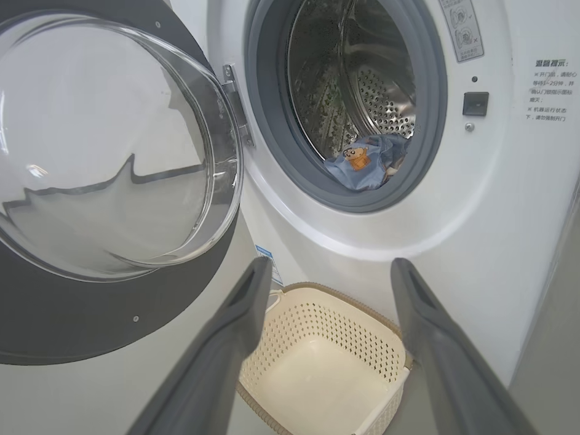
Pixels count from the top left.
Compare the depth of the surface at column 571, row 341 and the drum at pixel column 375, row 88; which is closer to the camera?
[1] the drum at pixel column 375, row 88
[2] the surface at column 571, row 341
Answer: [2] the surface at column 571, row 341
What distance is the surface at column 409, row 16 from the camera at?
[1] 64.8 cm
[2] 29.6 cm
Answer: [2] 29.6 cm
What's the distance from my viewpoint to the surface at column 436, row 243?
[1] 17.2 cm
[2] 3.7 cm
[3] 8.0 cm
[4] 37.0 cm
Answer: [4] 37.0 cm
